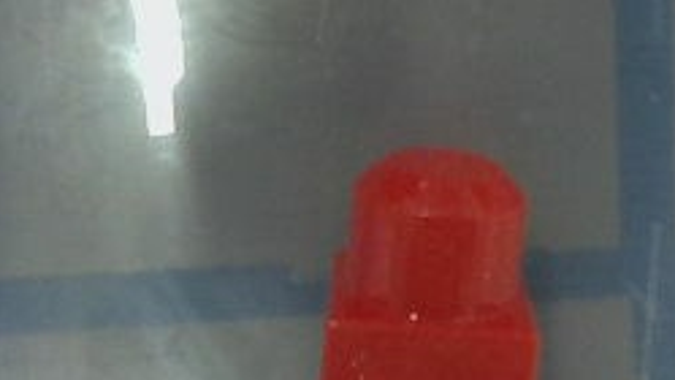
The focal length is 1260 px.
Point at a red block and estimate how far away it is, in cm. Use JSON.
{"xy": [432, 329], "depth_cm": 18.1}
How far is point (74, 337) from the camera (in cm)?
21.7
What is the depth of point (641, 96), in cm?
21.3
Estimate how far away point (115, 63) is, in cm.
20.7
